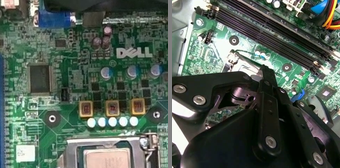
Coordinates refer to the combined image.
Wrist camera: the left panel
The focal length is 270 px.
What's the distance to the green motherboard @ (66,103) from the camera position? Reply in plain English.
Looking through the camera, the green motherboard @ (66,103) is about 19.1 cm away.
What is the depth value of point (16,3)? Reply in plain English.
Measured from the camera, point (16,3) is 17.7 cm away.
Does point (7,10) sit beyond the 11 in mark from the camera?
No
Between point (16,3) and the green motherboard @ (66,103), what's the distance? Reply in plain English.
Between point (16,3) and the green motherboard @ (66,103), the distance is 7.5 cm.
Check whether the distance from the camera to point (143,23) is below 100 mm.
No
